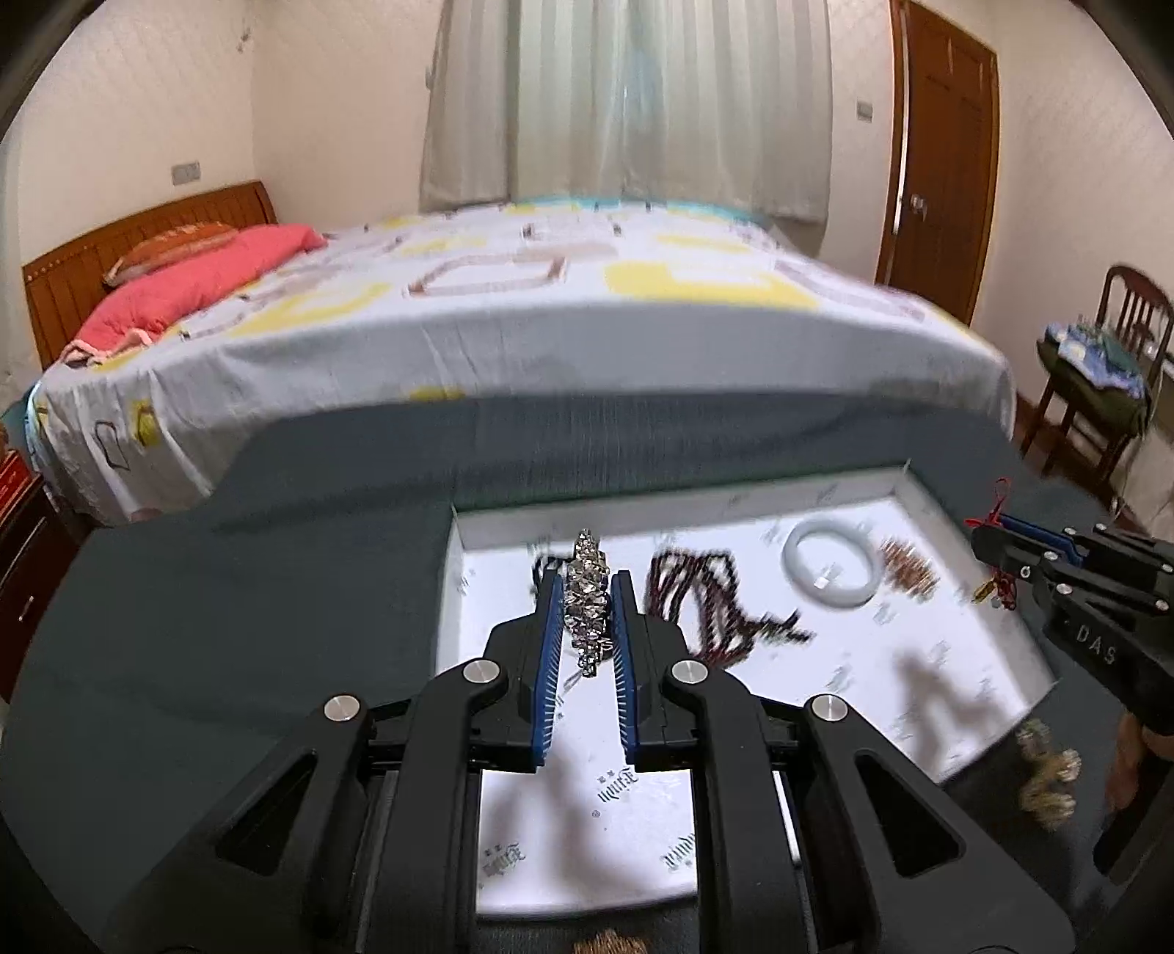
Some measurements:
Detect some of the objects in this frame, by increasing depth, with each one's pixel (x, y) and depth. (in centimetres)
- white tray: [944, 678], 17.5 cm
- white jade bangle: [801, 577], 23.7 cm
- bed: [563, 296], 46.3 cm

